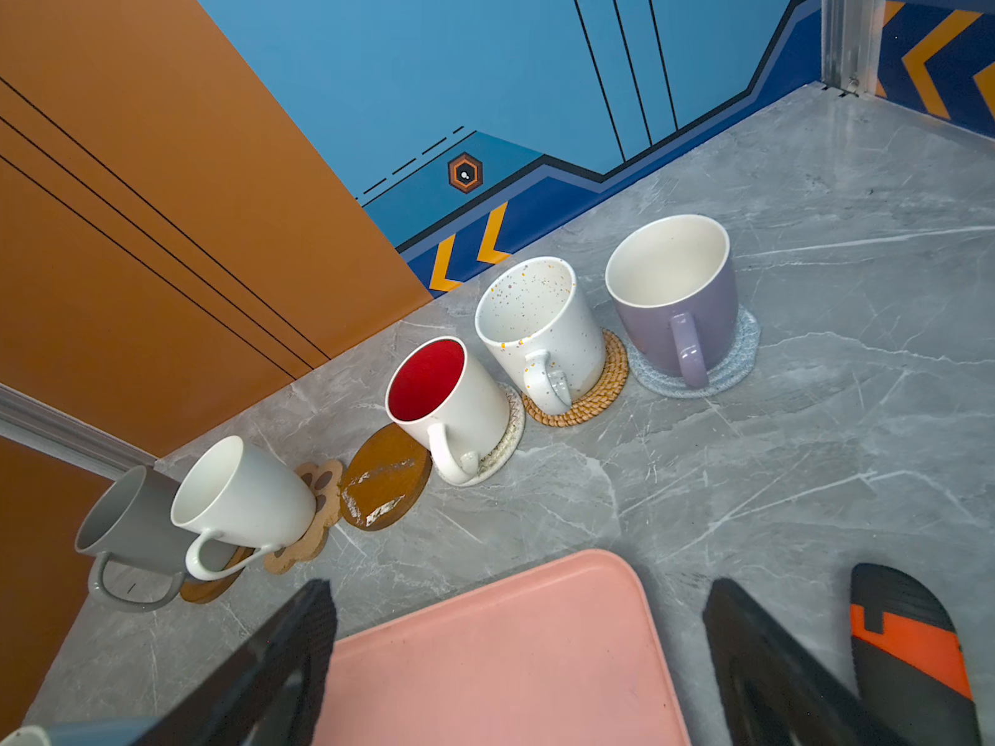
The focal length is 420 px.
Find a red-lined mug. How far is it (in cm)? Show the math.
Pixel: (462, 392)
Edge pixels: (407, 358), (489, 452)
Span in the image = sqrt((489 - 407)^2 + (452 - 358)^2) = 125 px
Physical span: about 10.9 cm
Depth = focal length * physical span / span in the image = 420 * 10.9 / 125 = 36.6 cm
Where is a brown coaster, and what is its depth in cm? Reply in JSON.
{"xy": [384, 483], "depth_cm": 41.6}
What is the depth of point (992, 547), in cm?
20.7
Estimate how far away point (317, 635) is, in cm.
8.7
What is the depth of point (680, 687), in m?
0.23
